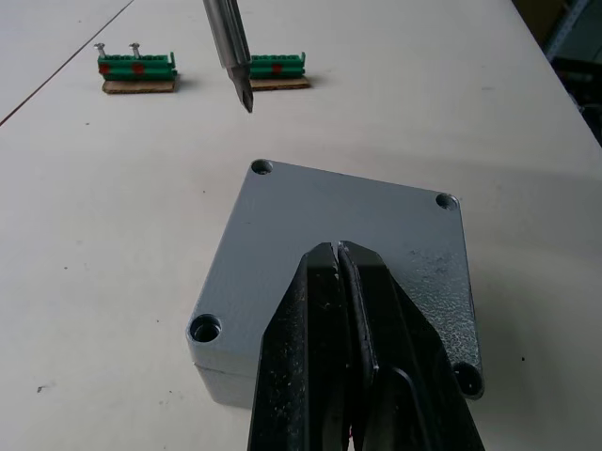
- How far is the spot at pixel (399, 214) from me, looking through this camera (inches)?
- 4.9 inches
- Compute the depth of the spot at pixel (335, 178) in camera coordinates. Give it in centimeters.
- 13.4 centimeters
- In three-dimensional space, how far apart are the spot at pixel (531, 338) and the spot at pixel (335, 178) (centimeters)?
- 11.5 centimeters
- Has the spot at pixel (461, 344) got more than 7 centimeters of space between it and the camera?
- Yes
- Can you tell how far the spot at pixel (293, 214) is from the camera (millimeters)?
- 124 millimeters
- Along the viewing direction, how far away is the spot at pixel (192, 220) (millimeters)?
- 188 millimeters
